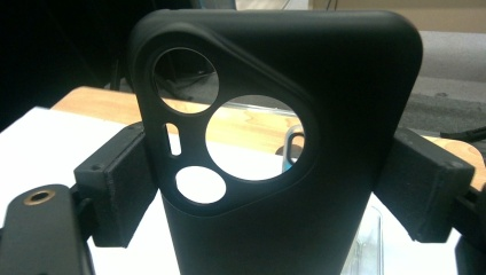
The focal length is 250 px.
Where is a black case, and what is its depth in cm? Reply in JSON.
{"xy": [329, 61], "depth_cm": 6.5}
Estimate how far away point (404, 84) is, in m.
0.068
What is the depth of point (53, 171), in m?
0.402
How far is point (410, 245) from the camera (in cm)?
25.8
